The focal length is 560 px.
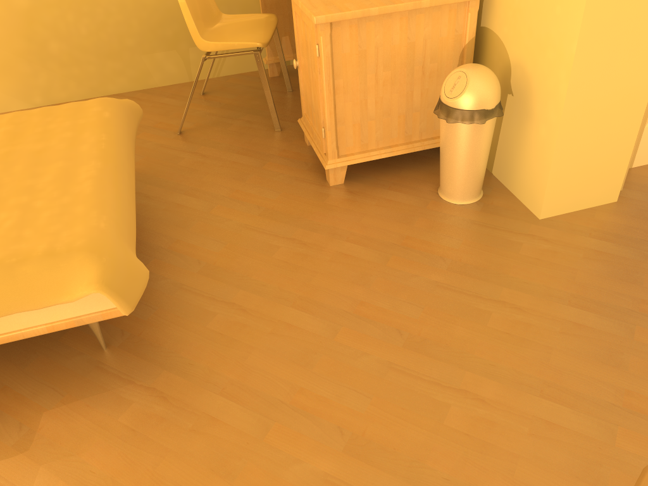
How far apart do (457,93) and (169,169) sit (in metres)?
1.37

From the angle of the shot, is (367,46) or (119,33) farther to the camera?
(119,33)

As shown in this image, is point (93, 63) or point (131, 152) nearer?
point (131, 152)

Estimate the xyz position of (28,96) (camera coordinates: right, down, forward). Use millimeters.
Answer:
(-1722, -855, 3274)

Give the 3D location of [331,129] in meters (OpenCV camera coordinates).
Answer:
(0.03, -0.46, 2.27)

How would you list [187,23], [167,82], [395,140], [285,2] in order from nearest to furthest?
1. [395,140]
2. [187,23]
3. [285,2]
4. [167,82]

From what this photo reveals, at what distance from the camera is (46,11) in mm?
3045

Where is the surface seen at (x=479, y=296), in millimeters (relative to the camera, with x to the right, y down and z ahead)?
(510, 175, 1842)

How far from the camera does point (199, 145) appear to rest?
2.80 m

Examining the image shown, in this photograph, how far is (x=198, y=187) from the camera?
8.16 ft

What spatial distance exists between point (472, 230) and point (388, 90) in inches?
25.8

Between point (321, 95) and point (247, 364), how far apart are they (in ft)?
3.64

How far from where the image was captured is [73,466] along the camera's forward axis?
1450mm

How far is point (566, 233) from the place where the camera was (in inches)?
81.4

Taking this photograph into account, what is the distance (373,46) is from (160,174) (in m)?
1.14

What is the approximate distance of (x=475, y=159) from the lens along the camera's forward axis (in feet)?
6.98

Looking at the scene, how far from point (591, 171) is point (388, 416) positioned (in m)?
1.23

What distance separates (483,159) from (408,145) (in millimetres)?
375

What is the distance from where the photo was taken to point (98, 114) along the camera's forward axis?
7.01ft

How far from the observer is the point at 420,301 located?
72.4 inches

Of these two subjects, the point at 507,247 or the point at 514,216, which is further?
the point at 514,216

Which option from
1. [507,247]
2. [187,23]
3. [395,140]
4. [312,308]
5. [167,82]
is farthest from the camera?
[167,82]

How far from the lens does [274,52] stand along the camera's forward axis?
11.0ft
